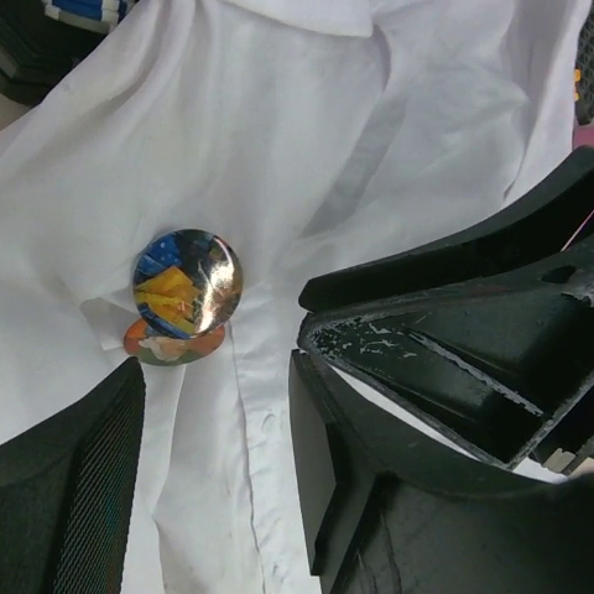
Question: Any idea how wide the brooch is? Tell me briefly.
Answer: 4.2 cm, roughly.

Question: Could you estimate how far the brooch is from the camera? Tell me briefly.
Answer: Around 20.8 cm.

